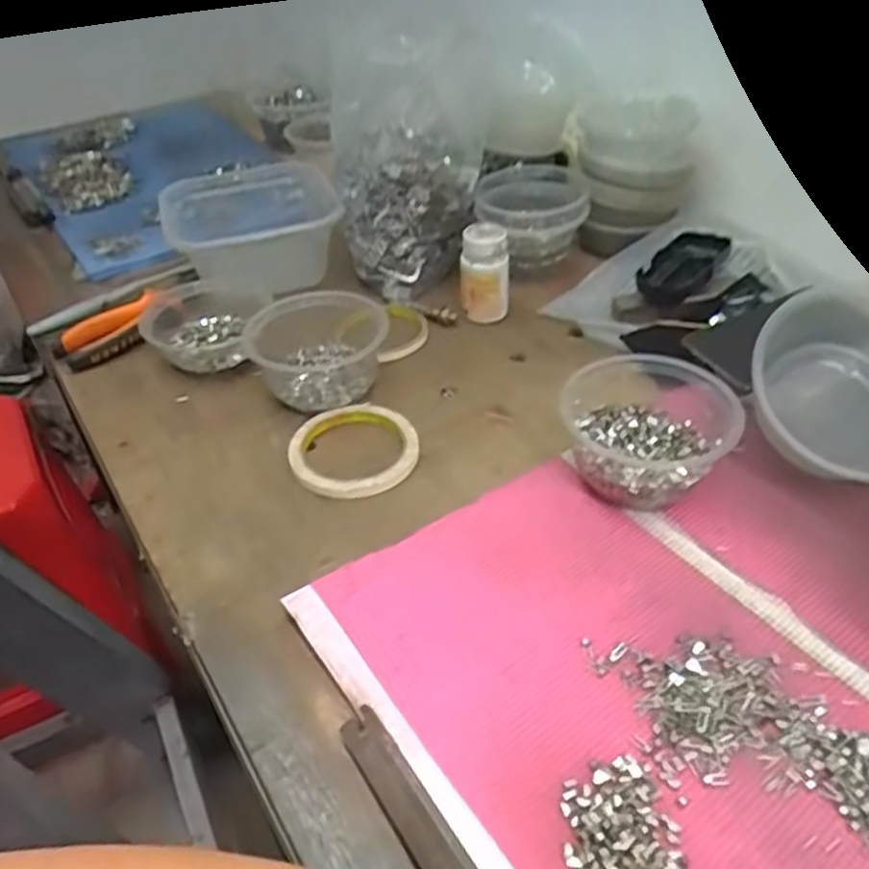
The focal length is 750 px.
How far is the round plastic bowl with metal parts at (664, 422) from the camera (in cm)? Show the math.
Endpoints: (560, 417), (746, 417)
Real size ≈ 12.8 cm
Size in the image = 746 - 560 = 186 px
Depth = focal length · real size / size in the image = 750 · 12.8 / 186 = 51.6 cm
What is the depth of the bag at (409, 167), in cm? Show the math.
Endpoints: (405, 34), (405, 299)
Real size ≈ 25.6 cm
Size in the image = 299 - 34 = 265 px
Depth = focal length · real size / size in the image = 750 · 25.6 / 265 = 72.5 cm
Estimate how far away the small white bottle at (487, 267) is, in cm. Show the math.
Endpoints: (484, 221), (484, 324)
Real size ≈ 9.6 cm
Size in the image = 324 - 221 = 103 px
Depth = focal length · real size / size in the image = 750 · 9.6 / 103 = 69.9 cm
